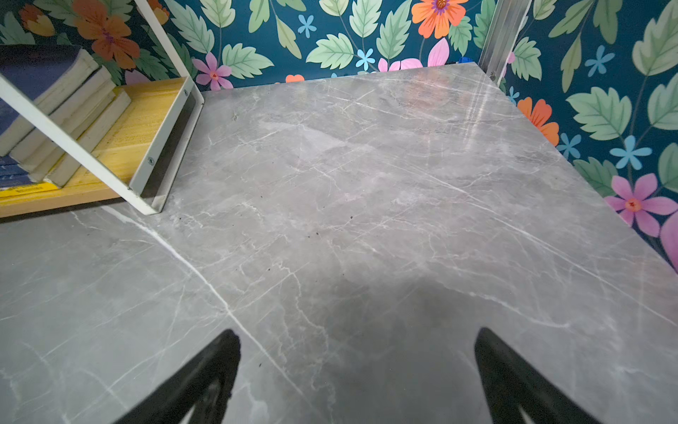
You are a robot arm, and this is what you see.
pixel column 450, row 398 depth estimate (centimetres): 13.6
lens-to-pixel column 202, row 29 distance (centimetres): 35.4
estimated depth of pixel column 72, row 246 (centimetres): 21.4
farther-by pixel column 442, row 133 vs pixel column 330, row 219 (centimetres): 6.5
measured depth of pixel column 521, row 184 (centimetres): 22.9
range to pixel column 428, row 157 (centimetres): 25.9
